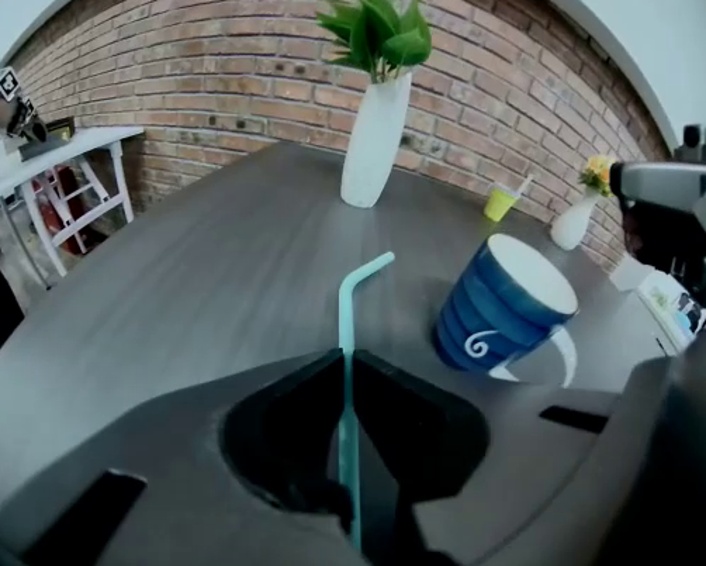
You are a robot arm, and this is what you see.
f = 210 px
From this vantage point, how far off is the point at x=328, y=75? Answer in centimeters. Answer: 40.5 cm, roughly.
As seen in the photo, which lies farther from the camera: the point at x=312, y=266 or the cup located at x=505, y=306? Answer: The point at x=312, y=266 is the farther one.
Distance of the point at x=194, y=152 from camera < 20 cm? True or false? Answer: False
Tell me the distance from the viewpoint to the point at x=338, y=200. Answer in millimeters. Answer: Approximately 323 mm.
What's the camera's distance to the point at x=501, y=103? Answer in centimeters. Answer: The camera is 41.2 cm from the point at x=501, y=103.
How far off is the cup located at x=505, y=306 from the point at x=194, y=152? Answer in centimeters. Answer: Somewhere around 90.8 cm.
